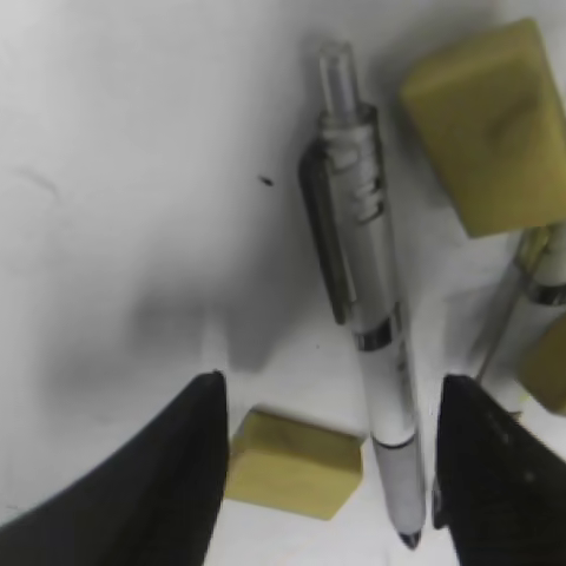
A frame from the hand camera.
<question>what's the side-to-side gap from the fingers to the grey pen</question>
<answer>right: 0.9 cm</answer>
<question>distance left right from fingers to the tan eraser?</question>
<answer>left: 1.0 cm</answer>
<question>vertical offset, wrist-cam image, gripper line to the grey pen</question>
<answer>up: 2.0 cm</answer>
